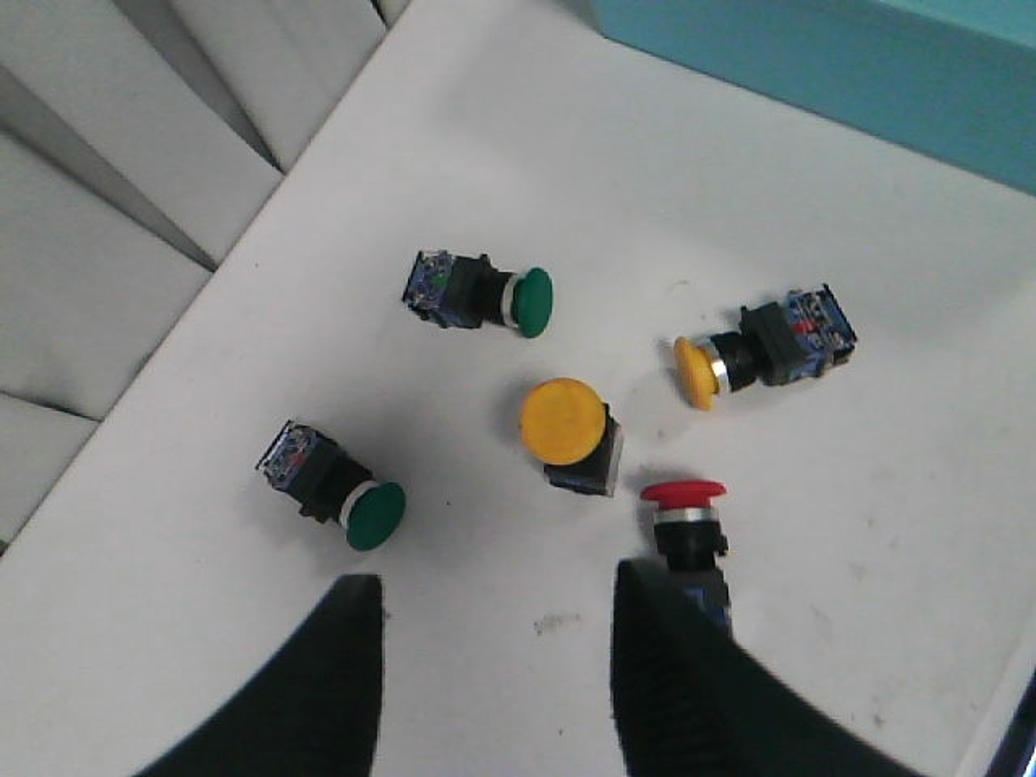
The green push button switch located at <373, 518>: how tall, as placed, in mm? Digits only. 34
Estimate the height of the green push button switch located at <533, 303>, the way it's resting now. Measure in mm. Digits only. 34
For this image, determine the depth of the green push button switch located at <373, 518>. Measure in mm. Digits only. 416
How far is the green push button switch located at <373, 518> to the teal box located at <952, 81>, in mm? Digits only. 345
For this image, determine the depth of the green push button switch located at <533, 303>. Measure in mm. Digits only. 427
